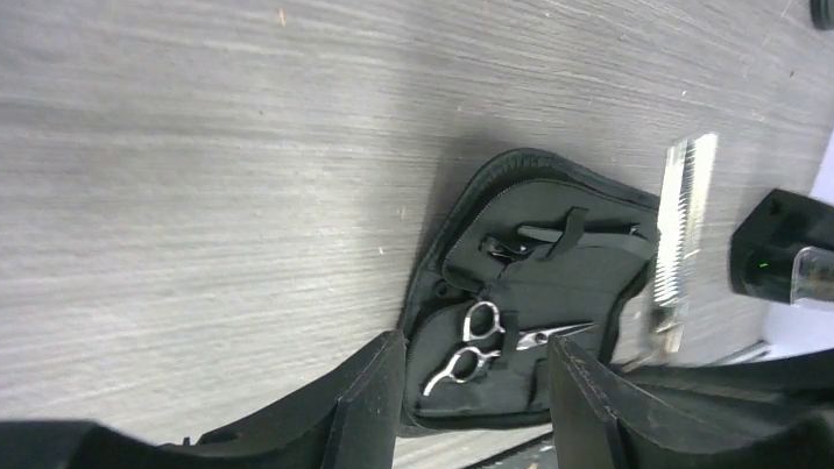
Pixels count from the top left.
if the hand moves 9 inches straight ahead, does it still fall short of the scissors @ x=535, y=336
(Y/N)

N

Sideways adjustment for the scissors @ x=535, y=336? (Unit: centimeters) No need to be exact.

Right by 4 centimeters

